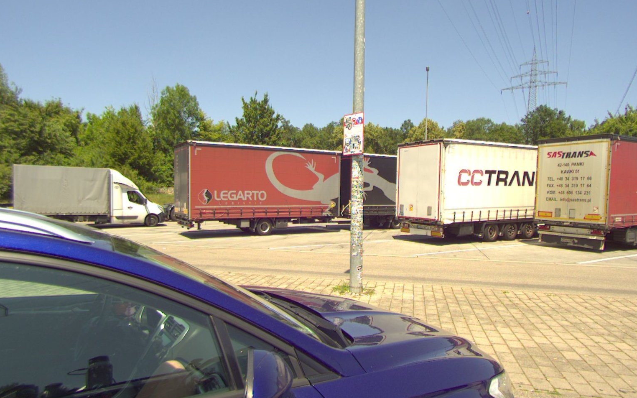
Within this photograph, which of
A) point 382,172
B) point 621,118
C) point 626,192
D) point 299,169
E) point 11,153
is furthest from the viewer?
point 621,118

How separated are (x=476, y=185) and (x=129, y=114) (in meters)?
37.5

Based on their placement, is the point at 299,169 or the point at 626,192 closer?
the point at 626,192

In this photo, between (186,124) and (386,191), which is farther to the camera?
(186,124)

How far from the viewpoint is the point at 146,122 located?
47179 mm

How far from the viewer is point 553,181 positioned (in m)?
16.1

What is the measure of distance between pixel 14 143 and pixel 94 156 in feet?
21.2

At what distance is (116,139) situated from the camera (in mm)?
36166

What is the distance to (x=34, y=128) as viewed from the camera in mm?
35076

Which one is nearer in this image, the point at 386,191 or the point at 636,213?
the point at 636,213

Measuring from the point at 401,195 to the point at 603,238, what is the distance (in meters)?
9.05

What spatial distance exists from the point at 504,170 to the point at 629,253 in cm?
545

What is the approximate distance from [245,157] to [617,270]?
45.2 feet

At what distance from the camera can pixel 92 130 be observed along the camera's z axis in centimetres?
4290

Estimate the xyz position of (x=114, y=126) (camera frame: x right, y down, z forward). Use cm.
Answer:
(-1833, -622, 3652)

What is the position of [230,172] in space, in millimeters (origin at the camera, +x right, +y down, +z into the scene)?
(-3918, -1125, 18074)

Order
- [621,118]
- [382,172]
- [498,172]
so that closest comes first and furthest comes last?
[498,172], [382,172], [621,118]

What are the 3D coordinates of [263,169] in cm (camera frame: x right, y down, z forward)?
(-256, -133, 1899)

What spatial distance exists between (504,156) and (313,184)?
28.3 feet

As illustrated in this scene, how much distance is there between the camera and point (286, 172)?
19579mm

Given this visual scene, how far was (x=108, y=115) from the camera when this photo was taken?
41478 mm

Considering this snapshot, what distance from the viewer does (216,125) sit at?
43.0 metres

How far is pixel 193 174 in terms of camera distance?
56.5 feet
